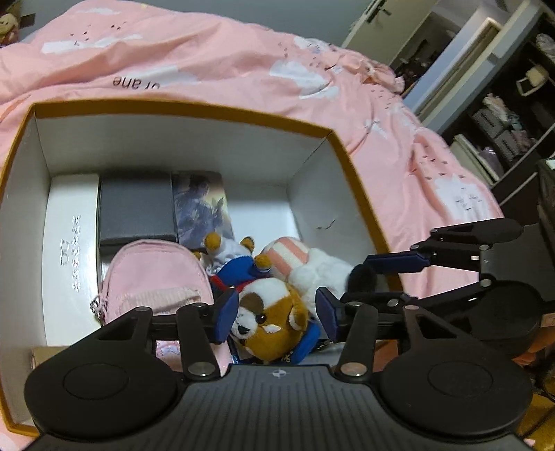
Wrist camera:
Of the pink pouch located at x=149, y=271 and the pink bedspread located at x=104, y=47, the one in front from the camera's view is the pink pouch.
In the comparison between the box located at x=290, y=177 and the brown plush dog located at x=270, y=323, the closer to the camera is the brown plush dog.
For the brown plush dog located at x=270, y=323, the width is 59 millimetres.
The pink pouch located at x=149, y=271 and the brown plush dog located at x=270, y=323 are 98 millimetres apart.
